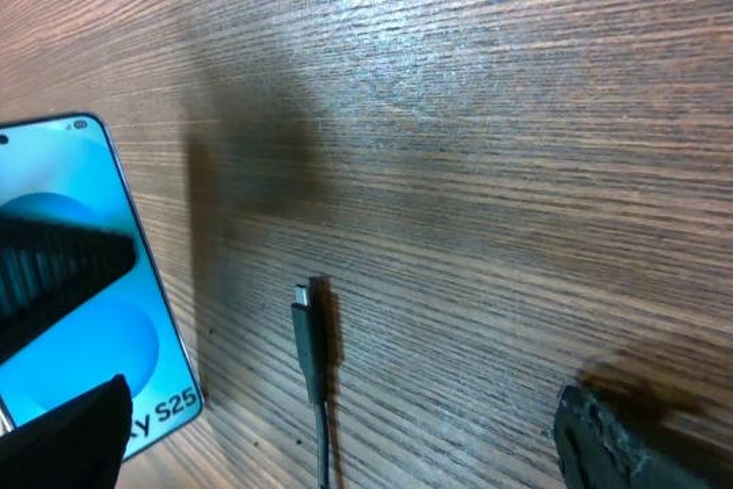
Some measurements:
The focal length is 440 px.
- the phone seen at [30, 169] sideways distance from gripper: Left: 11.3cm.
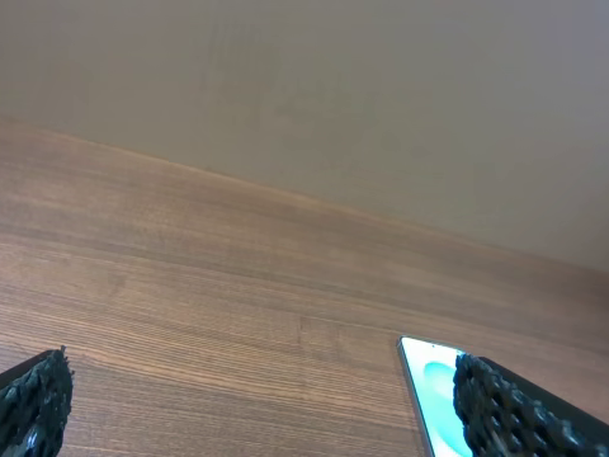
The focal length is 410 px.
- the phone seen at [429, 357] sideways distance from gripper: Right: 14.7cm.
